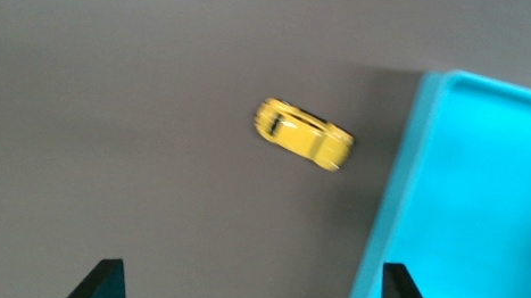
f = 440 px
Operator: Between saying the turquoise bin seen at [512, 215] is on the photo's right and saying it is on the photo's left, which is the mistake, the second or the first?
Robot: the second
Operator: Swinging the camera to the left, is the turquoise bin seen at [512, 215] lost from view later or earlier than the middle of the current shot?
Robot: earlier
